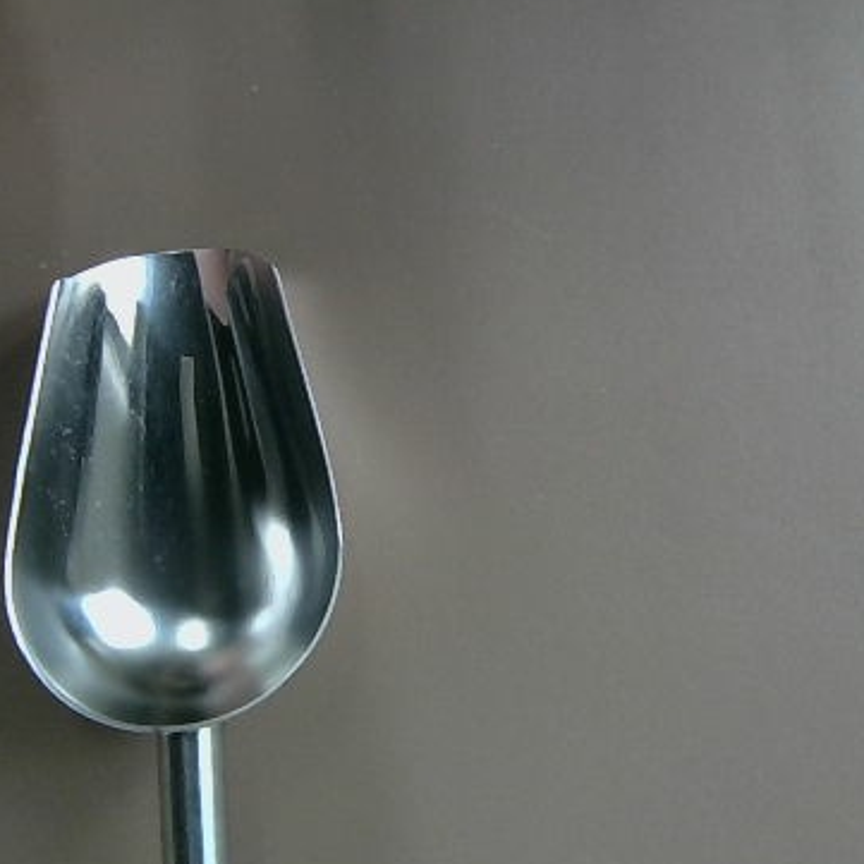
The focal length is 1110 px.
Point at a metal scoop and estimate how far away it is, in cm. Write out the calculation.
Location: (171, 561)
Endpoints: (15, 633), (319, 633)
Span in the image = 319 - 15 = 304 px
Physical span ≈ 8.5 cm
Depth = focal length * physical span / span in the image = 1110 * 8.5 / 304 = 31.0 cm
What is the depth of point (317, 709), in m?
0.35
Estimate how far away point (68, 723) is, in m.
0.35
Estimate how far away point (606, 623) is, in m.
0.35
